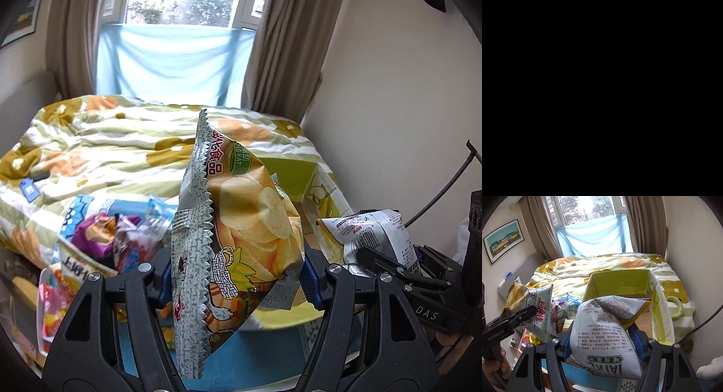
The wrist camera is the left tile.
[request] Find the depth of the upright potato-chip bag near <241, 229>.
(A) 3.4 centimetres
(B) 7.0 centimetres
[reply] (B)
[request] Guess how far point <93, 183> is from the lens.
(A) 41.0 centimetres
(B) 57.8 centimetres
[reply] (B)
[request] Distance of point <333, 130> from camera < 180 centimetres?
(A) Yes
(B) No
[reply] (A)
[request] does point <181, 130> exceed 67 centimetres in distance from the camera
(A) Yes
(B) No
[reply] (A)
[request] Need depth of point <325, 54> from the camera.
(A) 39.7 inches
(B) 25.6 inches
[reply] (A)
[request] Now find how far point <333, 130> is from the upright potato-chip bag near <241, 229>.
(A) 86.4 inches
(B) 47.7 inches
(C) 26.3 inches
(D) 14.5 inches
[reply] (B)
